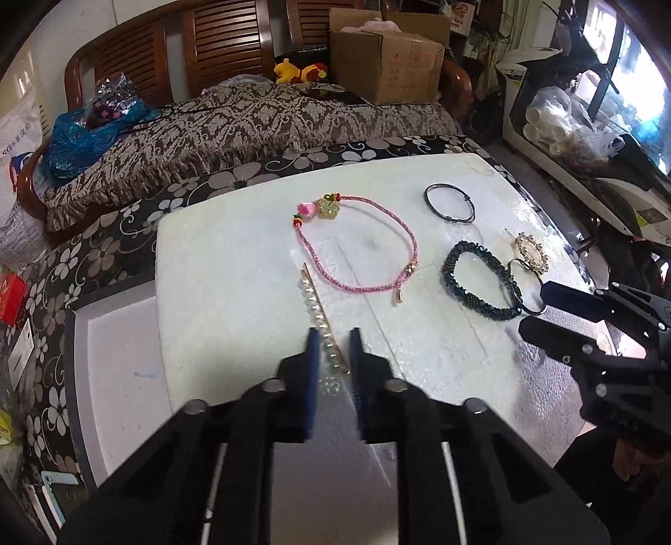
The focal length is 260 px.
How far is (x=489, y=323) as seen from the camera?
0.14 m

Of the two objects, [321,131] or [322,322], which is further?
[321,131]

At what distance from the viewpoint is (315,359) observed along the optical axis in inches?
3.93

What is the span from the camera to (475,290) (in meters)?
0.15

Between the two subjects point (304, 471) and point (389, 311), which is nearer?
point (304, 471)

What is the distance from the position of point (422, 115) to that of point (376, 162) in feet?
2.41

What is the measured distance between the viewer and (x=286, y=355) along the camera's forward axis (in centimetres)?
12.6

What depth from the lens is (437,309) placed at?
0.471 feet

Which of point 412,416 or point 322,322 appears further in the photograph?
point 322,322

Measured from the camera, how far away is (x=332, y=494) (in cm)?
9.1

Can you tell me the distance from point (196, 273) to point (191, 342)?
0.148 ft

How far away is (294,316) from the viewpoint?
137mm

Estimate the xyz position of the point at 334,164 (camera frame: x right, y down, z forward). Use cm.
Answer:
(0.5, -16.7, 36.5)

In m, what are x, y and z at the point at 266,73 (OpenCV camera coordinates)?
(-0.283, -0.877, 0.838)

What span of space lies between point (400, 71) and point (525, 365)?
2.933 feet

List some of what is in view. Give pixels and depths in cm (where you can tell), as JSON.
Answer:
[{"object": "patterned cushion", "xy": [252, 113], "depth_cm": 66.1}, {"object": "white foam board", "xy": [235, 268], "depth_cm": 15.1}, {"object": "cardboard box", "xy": [386, 63], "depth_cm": 59.3}, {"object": "pink cord bracelet", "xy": [361, 247]}, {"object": "pearl hair clip", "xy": [315, 311], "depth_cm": 14.0}, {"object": "shallow white tray", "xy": [118, 361], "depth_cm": 19.1}]

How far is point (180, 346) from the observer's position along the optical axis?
0.12 m

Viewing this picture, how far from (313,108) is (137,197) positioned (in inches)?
23.75
